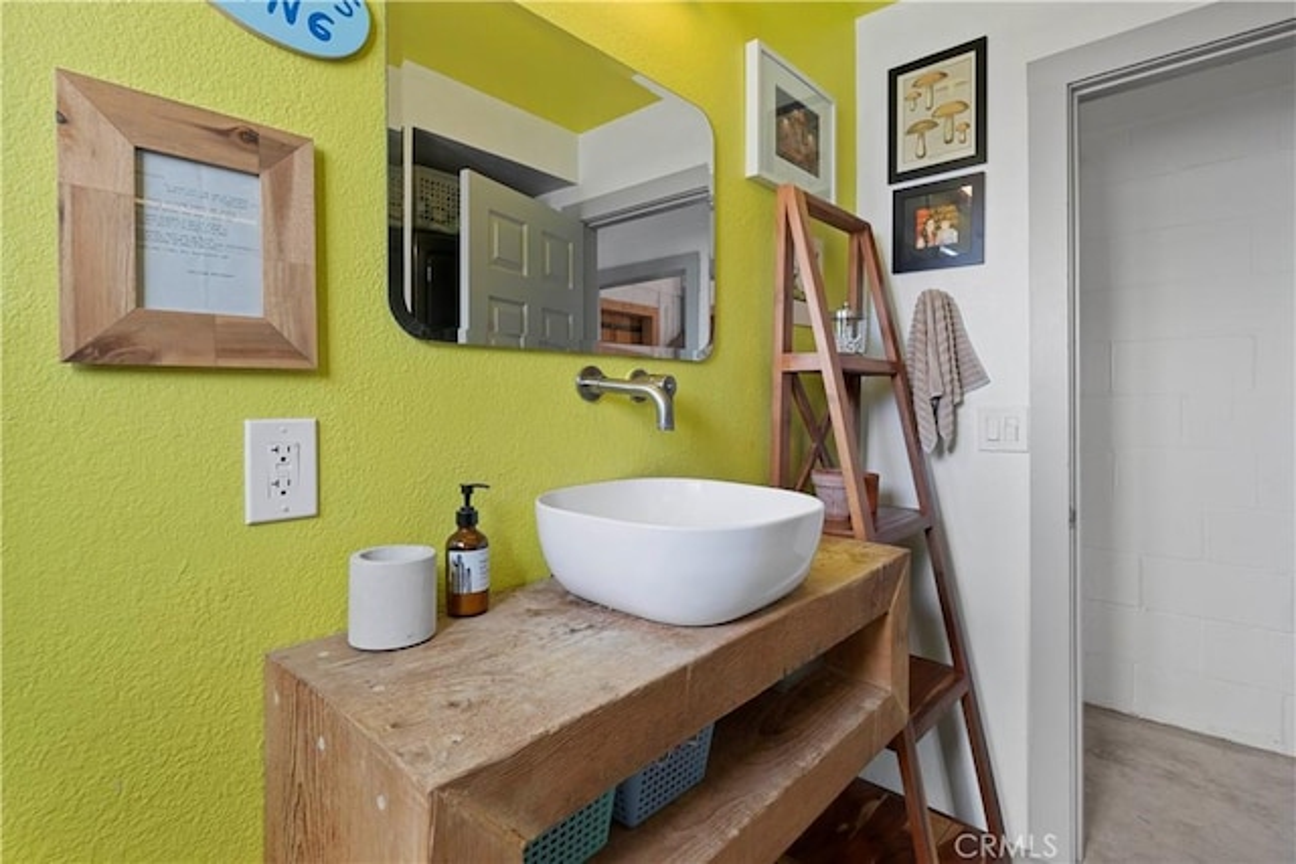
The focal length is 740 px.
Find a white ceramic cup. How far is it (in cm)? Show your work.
Location: (391, 597)
Edge pixels: (373, 650), (410, 547)
Size in the image = sqrt((410 - 373)^2 + (650 - 547)^2) = 109 px
True size: about 11.2 cm
Distance = focal length * true size / size in the image = 740 * 11.2 / 109 = 76.0 cm
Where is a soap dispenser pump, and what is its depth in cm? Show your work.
Location: (466, 561)
Edge pixels: (466, 616), (468, 484)
Size in the image = sqrt((468 - 466)^2 + (616 - 484)^2) = 132 px
True size: about 15.2 cm
Distance = focal length * true size / size in the image = 740 * 15.2 / 132 = 85.2 cm
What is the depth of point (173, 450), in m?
0.723
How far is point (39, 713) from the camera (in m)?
0.660
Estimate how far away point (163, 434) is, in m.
0.717
